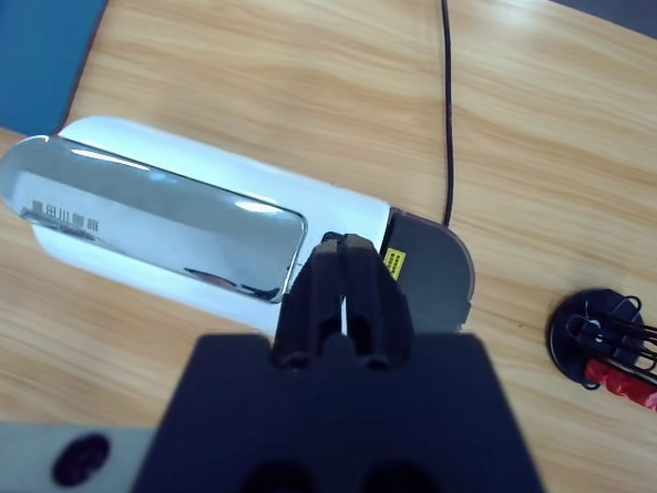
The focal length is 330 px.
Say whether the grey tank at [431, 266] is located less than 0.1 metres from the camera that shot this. no
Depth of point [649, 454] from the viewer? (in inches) 14.1 inches
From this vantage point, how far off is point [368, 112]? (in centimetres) 38.7 centimetres
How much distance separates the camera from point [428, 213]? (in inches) 15.0 inches
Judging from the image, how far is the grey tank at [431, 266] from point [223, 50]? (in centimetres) 36.1 centimetres
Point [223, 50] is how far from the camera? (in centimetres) 39.9 centimetres
